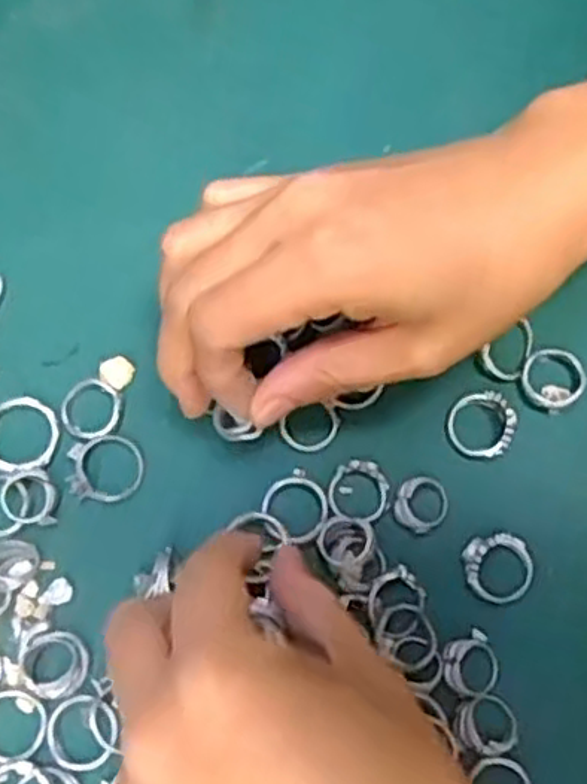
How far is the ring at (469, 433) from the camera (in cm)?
30.3
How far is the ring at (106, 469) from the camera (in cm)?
30.1
